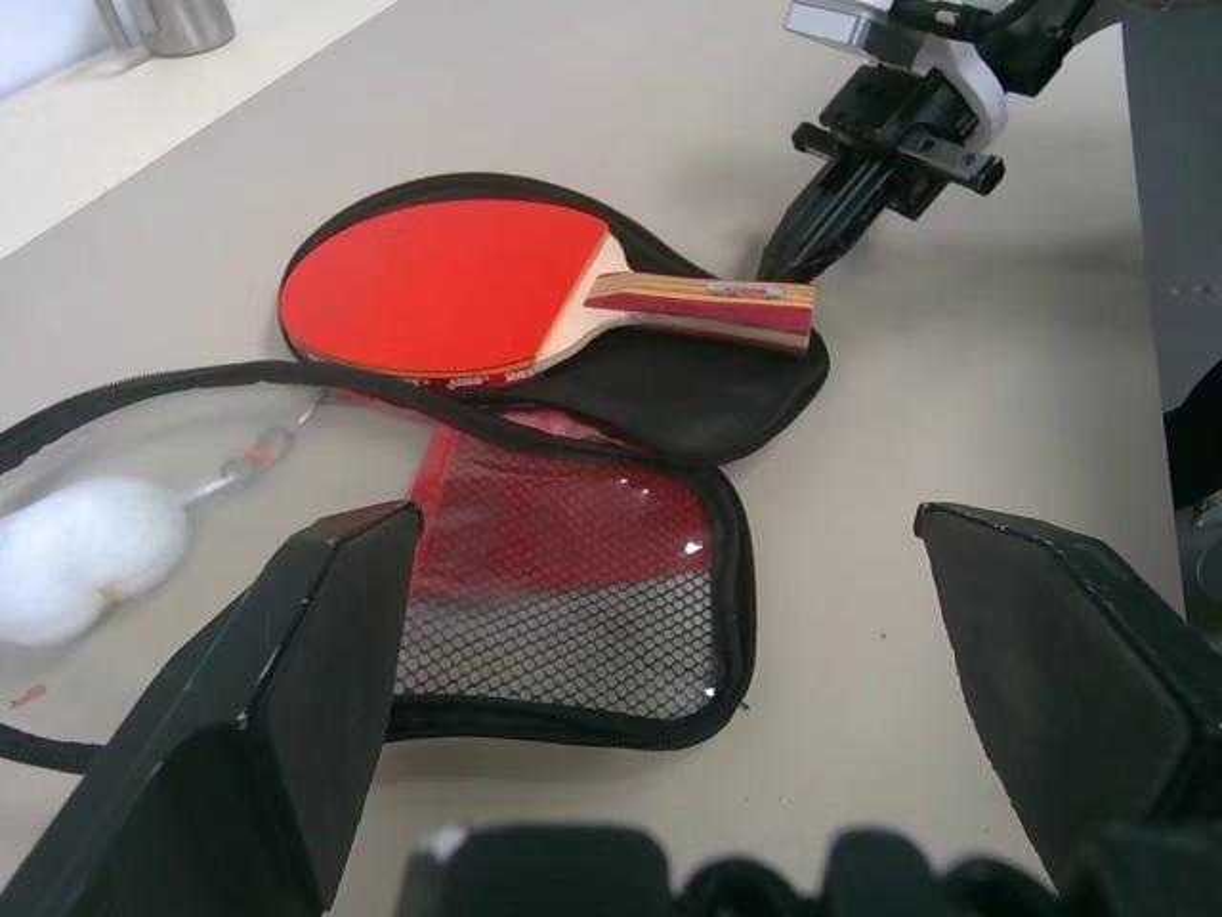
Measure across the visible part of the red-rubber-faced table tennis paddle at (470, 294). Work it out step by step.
Real size ≈ 24.5 cm
Edge pixels: (281, 294), (812, 294)
Apparent size = 812 − 281 = 531 px
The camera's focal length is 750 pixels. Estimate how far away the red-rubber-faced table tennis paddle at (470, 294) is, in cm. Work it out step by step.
Distance = focal length × real size ÷ apparent size = 750 × 24.5 ÷ 531 = 34.6 cm
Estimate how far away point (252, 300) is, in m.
0.380
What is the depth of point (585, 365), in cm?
31.6
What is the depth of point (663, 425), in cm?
28.4
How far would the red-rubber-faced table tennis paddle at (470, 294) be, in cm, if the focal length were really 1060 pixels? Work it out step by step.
Distance = focal length × real size ÷ apparent size = 1060 × 24.5 ÷ 531 = 48.9 cm
